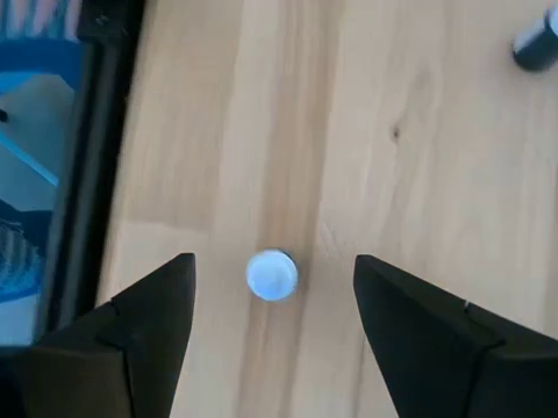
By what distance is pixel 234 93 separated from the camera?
17.4cm

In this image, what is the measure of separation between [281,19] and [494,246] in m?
0.136

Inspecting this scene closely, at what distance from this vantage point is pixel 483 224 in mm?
164

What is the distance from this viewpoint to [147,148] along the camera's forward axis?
0.175 meters

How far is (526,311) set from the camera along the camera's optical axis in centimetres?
16.0

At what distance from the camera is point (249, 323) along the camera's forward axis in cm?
16.6

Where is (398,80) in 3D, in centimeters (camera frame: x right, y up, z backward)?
(5.2, 5.6, -17.1)

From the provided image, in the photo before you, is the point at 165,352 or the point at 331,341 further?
the point at 331,341

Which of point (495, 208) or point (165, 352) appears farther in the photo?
point (495, 208)

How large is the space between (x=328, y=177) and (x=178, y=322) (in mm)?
103

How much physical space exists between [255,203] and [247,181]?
1.1cm

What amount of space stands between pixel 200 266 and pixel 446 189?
0.111 meters

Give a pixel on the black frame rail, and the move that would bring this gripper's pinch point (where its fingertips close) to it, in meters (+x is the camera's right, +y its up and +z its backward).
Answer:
(94,151), offset (-0.087, 0.045, -0.061)

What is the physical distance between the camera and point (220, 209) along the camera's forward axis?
0.559 feet

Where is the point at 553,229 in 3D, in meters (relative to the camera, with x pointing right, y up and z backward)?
(0.110, -0.008, -0.162)

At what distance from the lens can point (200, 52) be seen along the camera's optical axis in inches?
6.97

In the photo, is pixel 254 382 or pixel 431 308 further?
pixel 254 382

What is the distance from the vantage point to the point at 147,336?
0.066 metres
